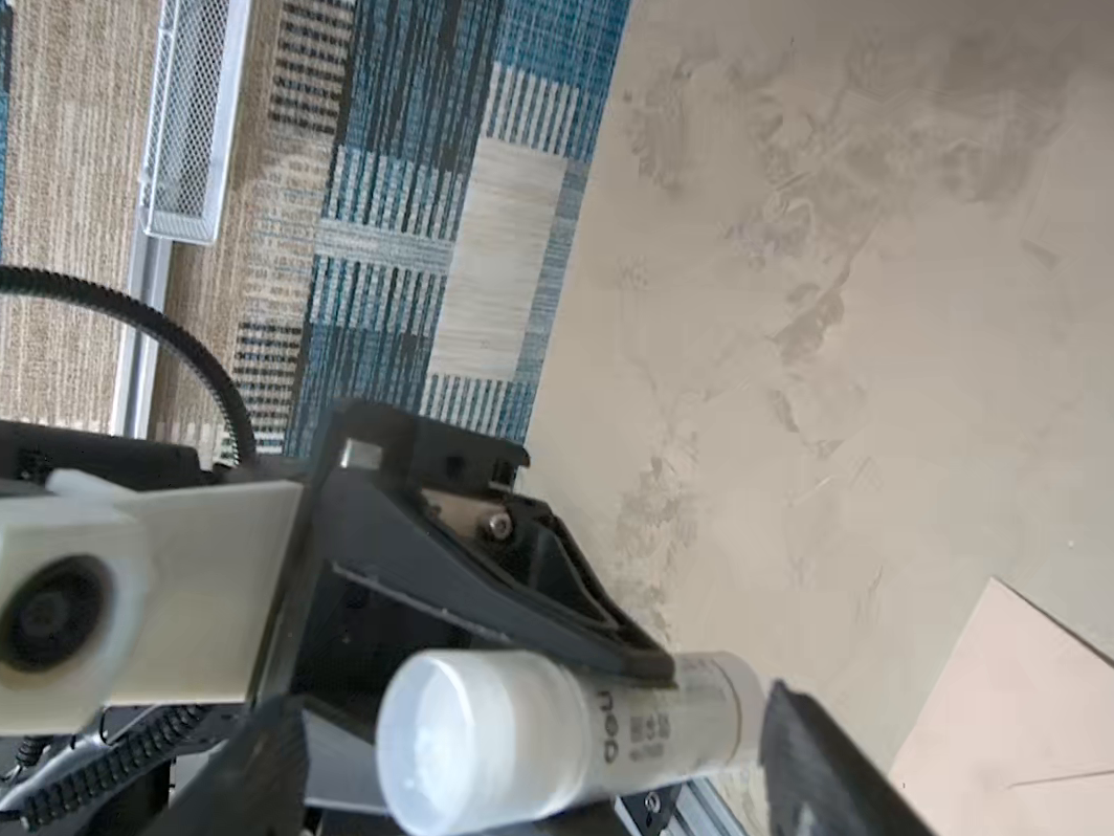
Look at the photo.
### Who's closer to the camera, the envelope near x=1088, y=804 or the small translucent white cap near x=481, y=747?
the small translucent white cap

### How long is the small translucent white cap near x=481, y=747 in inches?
1.4 inches

